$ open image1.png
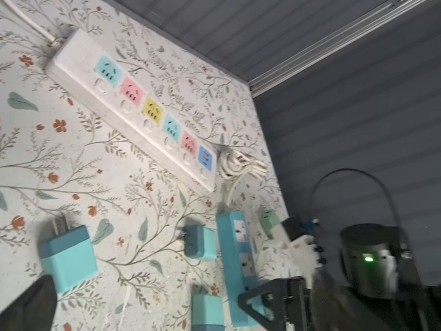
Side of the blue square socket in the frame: left.
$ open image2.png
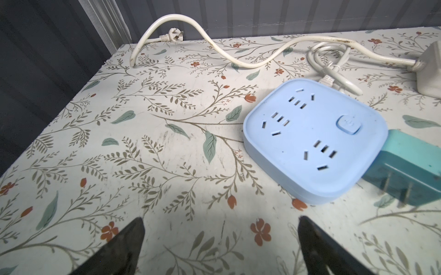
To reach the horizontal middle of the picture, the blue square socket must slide left.
